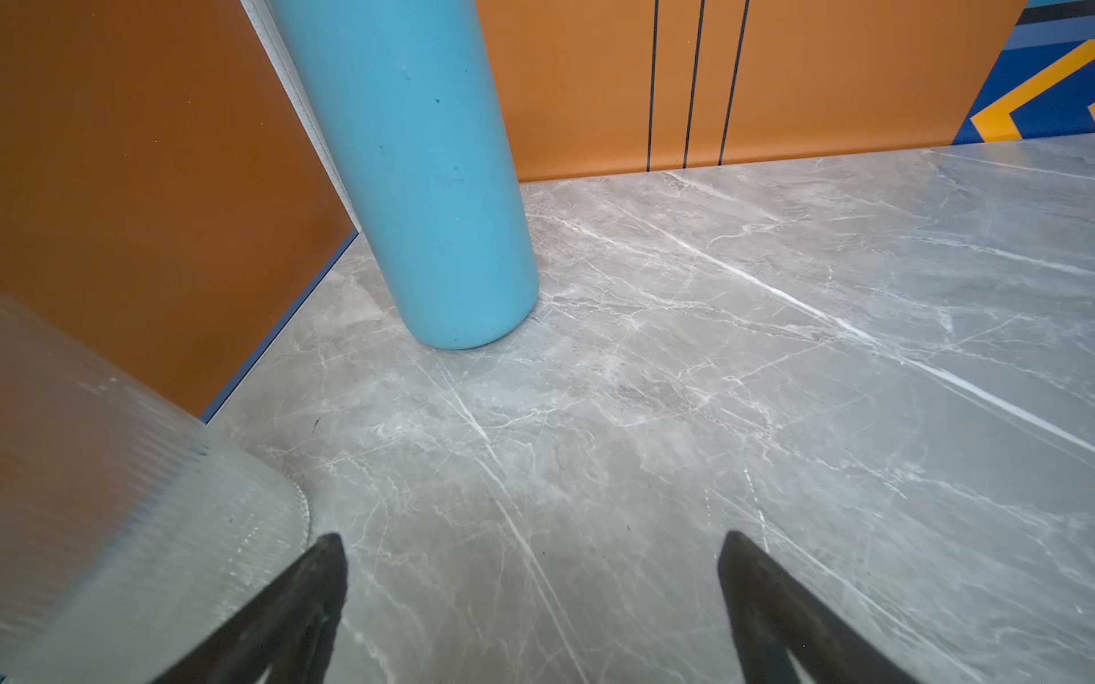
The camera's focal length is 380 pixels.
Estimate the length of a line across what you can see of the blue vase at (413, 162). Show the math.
Actual size ≈ 8.2 cm
Edge pixels: (343, 181), (507, 139)
Apparent size = √((507 - 343)² + (181 - 139)²) = 169 px
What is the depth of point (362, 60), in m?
0.146
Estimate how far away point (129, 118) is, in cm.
26.2
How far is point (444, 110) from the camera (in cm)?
16.5
